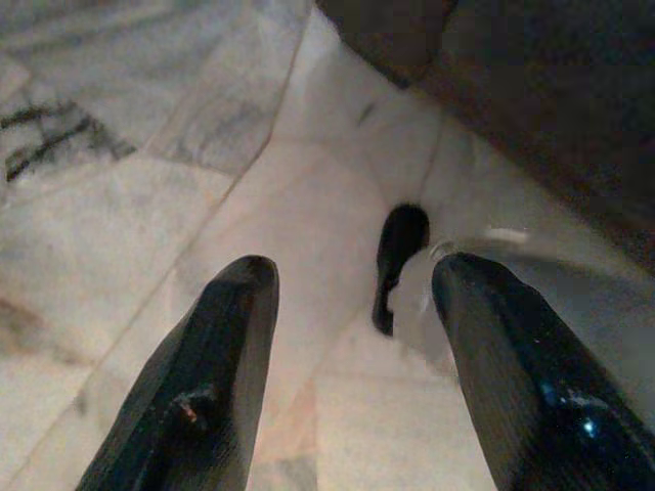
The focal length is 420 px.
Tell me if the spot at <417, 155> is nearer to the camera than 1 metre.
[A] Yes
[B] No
[A] Yes

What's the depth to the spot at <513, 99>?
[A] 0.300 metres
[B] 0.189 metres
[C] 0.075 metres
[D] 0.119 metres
[A] 0.300 metres

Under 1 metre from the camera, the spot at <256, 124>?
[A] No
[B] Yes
[B] Yes

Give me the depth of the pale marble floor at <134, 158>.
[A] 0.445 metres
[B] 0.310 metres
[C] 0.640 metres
[C] 0.640 metres

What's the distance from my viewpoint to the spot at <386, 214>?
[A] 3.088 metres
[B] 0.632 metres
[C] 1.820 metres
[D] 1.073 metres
[B] 0.632 metres

